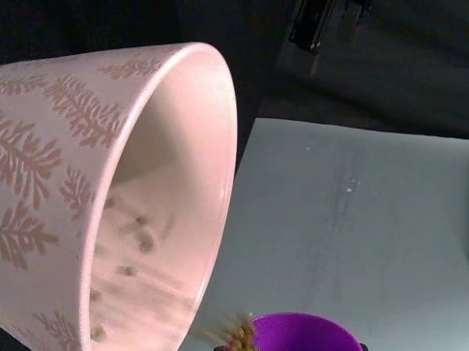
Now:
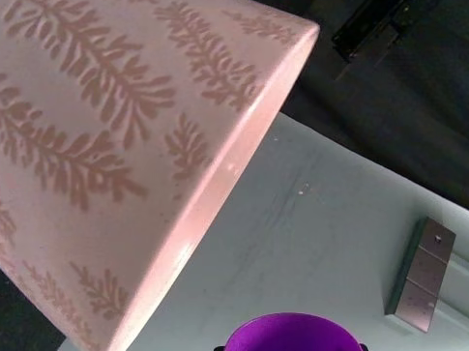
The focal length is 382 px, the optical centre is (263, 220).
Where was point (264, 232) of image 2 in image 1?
[325, 239]
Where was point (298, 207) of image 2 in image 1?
[351, 204]
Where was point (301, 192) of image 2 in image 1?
[349, 190]
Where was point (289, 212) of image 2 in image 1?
[344, 212]
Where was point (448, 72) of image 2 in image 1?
[456, 17]
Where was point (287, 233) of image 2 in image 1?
[348, 233]
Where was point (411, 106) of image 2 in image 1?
[431, 66]
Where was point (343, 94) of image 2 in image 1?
[358, 81]
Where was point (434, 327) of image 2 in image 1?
out of view
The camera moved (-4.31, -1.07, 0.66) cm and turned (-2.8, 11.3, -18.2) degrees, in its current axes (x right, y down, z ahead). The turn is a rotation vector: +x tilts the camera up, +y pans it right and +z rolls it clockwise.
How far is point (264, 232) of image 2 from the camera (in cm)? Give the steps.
In image 1: (325, 239)
Lens distortion: small
Without the rotation = (325, 239) rotated by (2.8, -11.3, 18.2) degrees = (244, 227)
Disparity in x = 244 - 264 = -20 px
Pixels from centre = 244 - 263 = -19 px
Depth = (focal length * move right - pixels from centre * move ahead) / disparity = (382 * (-4.31) - (-19) * 0.66) / (-20) = (-1646.42 - (-12.54)) / (-20) = -1633.88 / (-20) = 81.7 cm
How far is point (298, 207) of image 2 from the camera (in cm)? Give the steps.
In image 1: (351, 204)
Lens distortion: small
Without the rotation = (351, 204) rotated by (2.8, -11.3, 18.2) degrees = (279, 202)
Disparity in x = 279 - 298 = -19 px
Pixels from centre = 279 - 263 = 16 px
Depth = (focal length * move right - pixels from centre * move ahead) / disparity = (382 * (-4.31) - 16 * 0.66) / (-19) = (-1646.42 - 10.56) / (-19) = -1656.98 / (-19) = 87.2 cm
